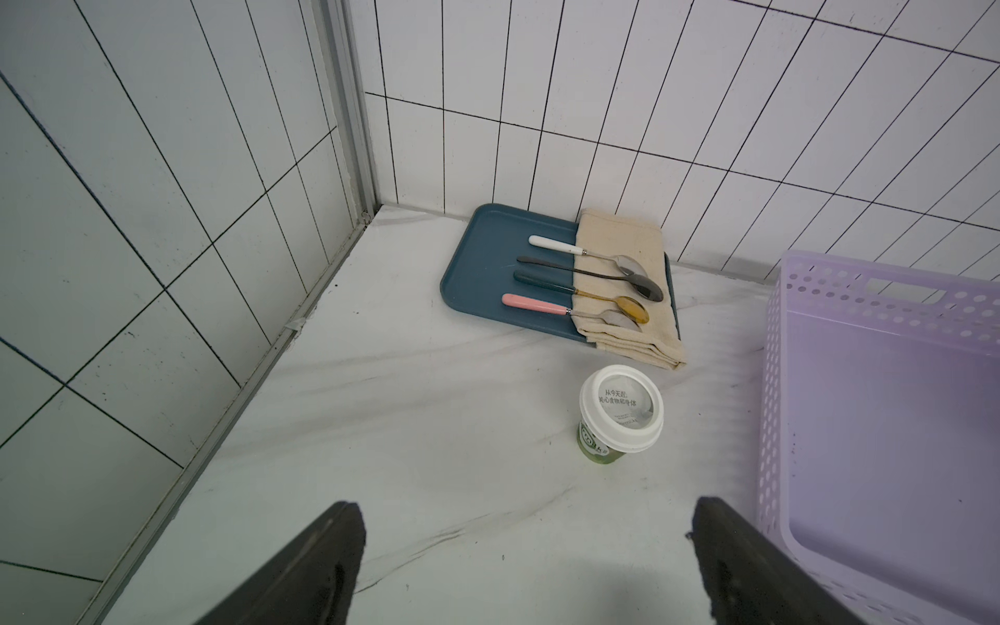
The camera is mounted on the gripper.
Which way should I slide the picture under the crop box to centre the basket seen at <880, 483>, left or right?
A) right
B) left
B
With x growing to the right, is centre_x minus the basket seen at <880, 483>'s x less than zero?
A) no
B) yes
B
